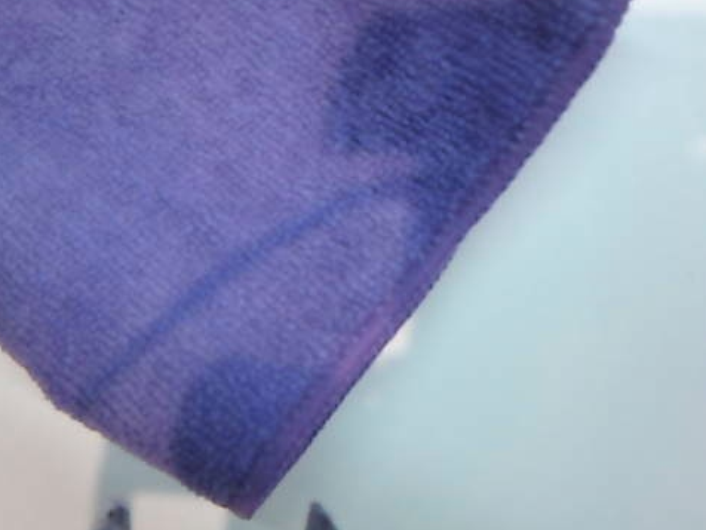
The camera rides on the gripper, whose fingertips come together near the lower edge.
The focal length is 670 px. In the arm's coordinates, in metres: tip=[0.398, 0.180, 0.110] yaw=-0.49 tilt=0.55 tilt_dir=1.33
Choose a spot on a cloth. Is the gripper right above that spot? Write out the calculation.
Cloth: pixel (184, 137)
Going straight down, the gripper lands at: (281, 413)
Gap right in the image ≈ -0.024 m
Gap up in the image ≈ 0.061 m
Image right, in the arm's axes = (cos(yaw), sin(yaw)) = (cos(-0.49), sin(-0.49)) = (0.882, -0.471)
Image up, in the arm's axes = (-sin(yaw), cos(yaw)) = (0.471, 0.882)
Move = gap right × image right + gap up × image up = -0.024 × (0.882, -0.471) + 0.061 × (0.471, 0.882) = (0.008, 0.065) m
Target = tip + move = (0.398, 0.180) + (0.008, 0.065) = (0.406, 0.245) m
Distance to move = √(0.008² + 0.065²) = 0.065 m
Lined up (within 0.02 m)? 0.065 ≥ 0.02, so no
